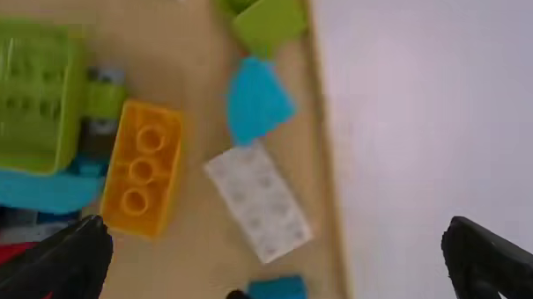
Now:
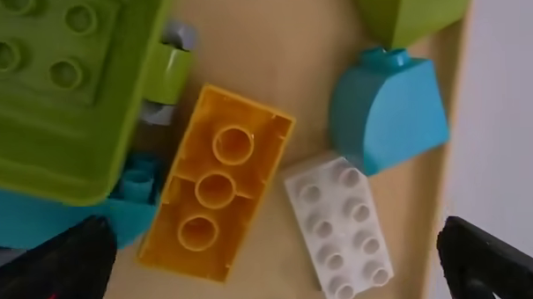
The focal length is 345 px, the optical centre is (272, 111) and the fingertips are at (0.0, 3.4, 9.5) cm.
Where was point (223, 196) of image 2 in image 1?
[149, 175]
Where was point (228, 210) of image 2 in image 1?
[153, 183]
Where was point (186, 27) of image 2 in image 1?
[118, 68]
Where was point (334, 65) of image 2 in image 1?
[226, 76]
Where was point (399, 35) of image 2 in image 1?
[253, 48]
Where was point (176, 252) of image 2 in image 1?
[123, 217]
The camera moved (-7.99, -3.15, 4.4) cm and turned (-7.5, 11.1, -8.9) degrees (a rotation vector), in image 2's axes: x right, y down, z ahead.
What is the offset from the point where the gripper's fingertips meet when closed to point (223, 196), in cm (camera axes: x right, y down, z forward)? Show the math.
Same point in image 1: (149, 175)
Lens distortion: small
With the camera's turn undone = (149, 175) rotated by (7.5, -11.1, 8.9) degrees = (63, 106)
Shift in x = 63 - 223 = -160 px
Pixels from centre = 63 - 272 = -209 px
Depth = (focal length * move right - pixels from centre * move ahead) / shift = (345 * (-7.99) - (-209) * 4.4) / (-160) = (-2756.55 - (-919.6)) / (-160) = -1836.95 / (-160) = 11.5 cm
Right of the camera = (x - centre x) * depth / focal length = (223 - 272) * 11.5 / 345 = -1.6 cm
Down from the camera = (y - centre y) * depth / focal length = (196 - 111) * 11.5 / 345 = 2.8 cm
From the fingertips = (right, down, depth) - fingertips = (-1.6, 2.8, 11.5) - (0.0, 3.4, 9.5) = (-1.6, -0.6, 2.0) cm
Between the fingers? no
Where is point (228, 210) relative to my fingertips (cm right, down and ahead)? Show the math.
Same point in image 1: (153, 183)
Lens distortion: small
With the camera's turn undone = (153, 183) rotated by (7.5, -11.1, 8.9) degrees = (67, 115)
Shift in x = 67 - 228 = -161 px
Pixels from centre = 67 - 272 = -205 px
Depth = (focal length * move right - pixels from centre * move ahead) / shift = (345 * (-7.99) - (-205) * 4.4) / (-161) = (-2756.55 - (-902)) / (-161) = -1854.55 / (-161) = 11.5 cm
Right of the camera = (x - centre x) * depth / focal length = (228 - 272) * 11.5 / 345 = -1.5 cm
Down from the camera = (y - centre y) * depth / focal length = (210 - 111) * 11.5 / 345 = 3.3 cm
From the fingertips = (right, down, depth) - fingertips = (-1.5, 3.3, 11.5) - (0.0, 3.4, 9.5) = (-1.5, -0.1, 2.0) cm
Between the fingers? no
